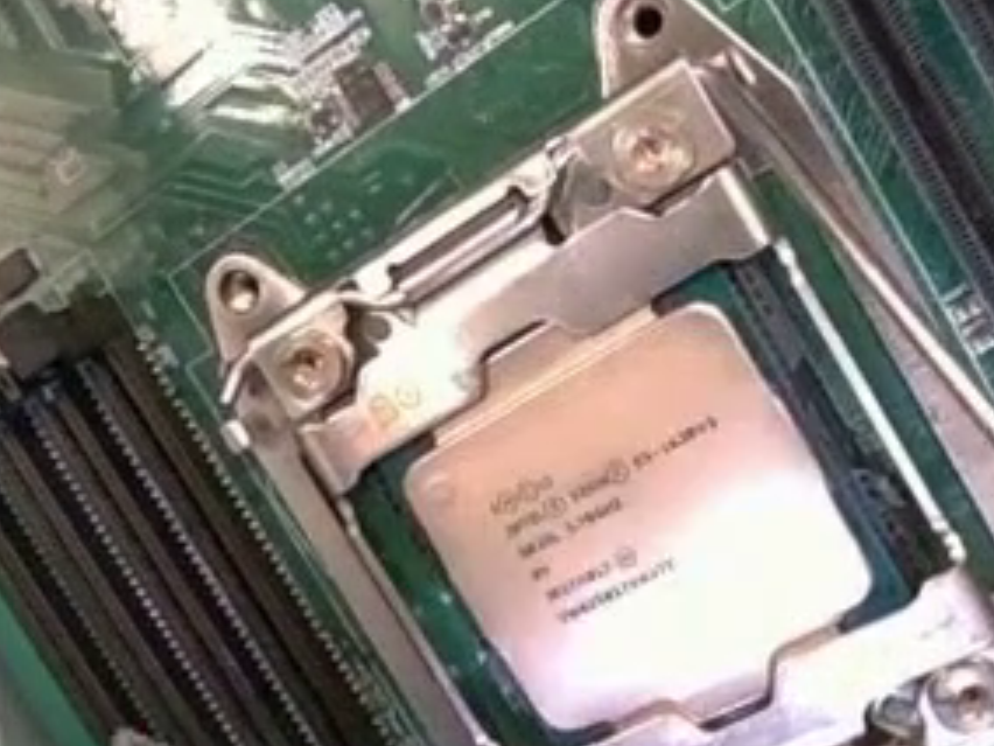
How much jaw opening does the socketed cpu require (inches)? Just the number.
1.7
Estimate depth: the socketed cpu. (Unit: inches) Just the number.
6.1
